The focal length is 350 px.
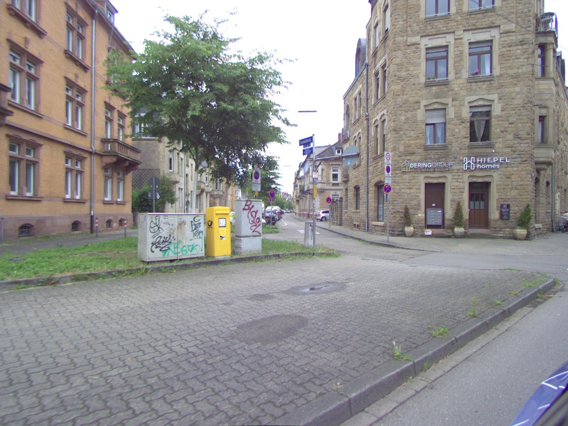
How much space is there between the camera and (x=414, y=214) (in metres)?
20.7

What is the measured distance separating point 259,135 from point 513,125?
15763 mm

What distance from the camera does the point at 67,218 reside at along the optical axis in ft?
59.2

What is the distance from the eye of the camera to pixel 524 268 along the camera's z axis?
32.3 ft

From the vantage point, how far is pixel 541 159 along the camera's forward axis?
794 inches

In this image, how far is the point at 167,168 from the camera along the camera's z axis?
36565 mm

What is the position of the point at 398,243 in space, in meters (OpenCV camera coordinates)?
(5.36, 1.37, 16.84)

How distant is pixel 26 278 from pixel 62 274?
53cm

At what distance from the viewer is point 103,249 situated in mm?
10645

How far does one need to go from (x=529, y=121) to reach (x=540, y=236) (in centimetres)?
641

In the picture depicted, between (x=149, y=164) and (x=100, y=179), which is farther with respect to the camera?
(x=149, y=164)

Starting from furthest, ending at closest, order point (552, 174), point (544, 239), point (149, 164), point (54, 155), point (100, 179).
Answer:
point (149, 164)
point (552, 174)
point (100, 179)
point (544, 239)
point (54, 155)

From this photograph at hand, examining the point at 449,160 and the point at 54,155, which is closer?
the point at 54,155

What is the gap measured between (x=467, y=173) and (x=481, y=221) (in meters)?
2.79

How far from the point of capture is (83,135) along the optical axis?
1968cm

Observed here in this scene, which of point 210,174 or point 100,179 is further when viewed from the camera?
point 100,179

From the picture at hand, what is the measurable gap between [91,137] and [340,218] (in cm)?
2410

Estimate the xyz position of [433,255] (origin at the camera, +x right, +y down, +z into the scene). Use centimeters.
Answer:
(529, 145, 1275)

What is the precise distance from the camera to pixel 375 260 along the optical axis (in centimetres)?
1037

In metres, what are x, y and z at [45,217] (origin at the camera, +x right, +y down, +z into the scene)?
(-11.24, 0.18, 16.20)

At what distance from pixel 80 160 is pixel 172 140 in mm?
12166

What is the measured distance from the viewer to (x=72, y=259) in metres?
8.09

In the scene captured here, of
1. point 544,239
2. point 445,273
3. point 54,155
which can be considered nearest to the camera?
point 445,273
